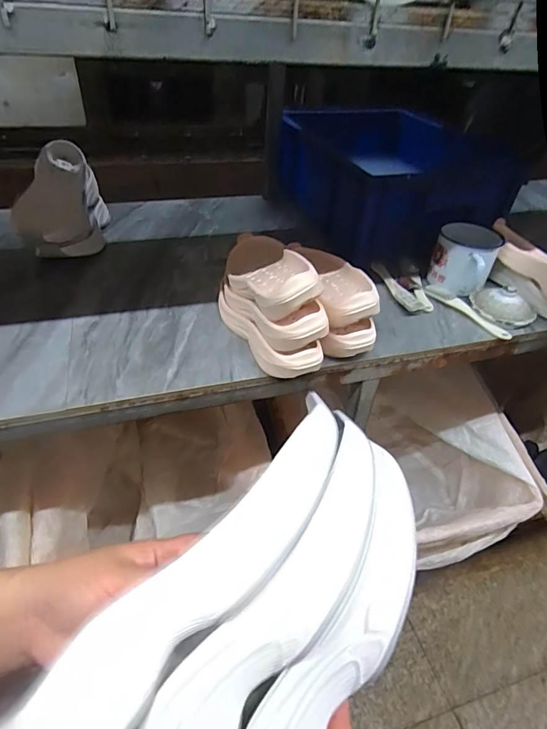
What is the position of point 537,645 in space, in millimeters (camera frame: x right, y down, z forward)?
(738, 785, 1220)

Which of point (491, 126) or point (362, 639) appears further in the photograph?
point (491, 126)

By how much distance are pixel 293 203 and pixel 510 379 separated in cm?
103.3

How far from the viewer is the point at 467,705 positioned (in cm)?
109.1

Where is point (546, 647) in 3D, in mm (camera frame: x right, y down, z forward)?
(761, 791, 1218)

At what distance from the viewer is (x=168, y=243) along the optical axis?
2.896ft

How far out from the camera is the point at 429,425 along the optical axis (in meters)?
1.295

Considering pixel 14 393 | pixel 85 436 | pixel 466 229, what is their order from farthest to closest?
pixel 85 436 → pixel 466 229 → pixel 14 393

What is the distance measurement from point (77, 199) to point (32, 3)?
543mm

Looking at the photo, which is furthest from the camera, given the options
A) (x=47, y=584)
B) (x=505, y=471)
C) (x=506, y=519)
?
(x=505, y=471)

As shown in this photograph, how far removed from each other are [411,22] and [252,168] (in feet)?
4.525

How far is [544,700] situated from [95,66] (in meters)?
2.259

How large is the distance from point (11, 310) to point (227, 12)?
61.0cm

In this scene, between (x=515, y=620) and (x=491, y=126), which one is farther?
(x=491, y=126)

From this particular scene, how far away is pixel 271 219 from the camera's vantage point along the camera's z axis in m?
0.971

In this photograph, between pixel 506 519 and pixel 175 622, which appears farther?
pixel 506 519

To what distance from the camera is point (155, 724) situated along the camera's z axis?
20.4 cm

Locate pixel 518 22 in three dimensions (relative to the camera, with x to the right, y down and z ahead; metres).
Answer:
(0.213, -0.298, 0.380)

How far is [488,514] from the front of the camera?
94.4 cm

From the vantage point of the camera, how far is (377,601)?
22.0cm

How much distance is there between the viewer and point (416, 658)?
3.782 ft

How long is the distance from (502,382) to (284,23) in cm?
146.9

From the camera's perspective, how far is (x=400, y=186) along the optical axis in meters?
0.721
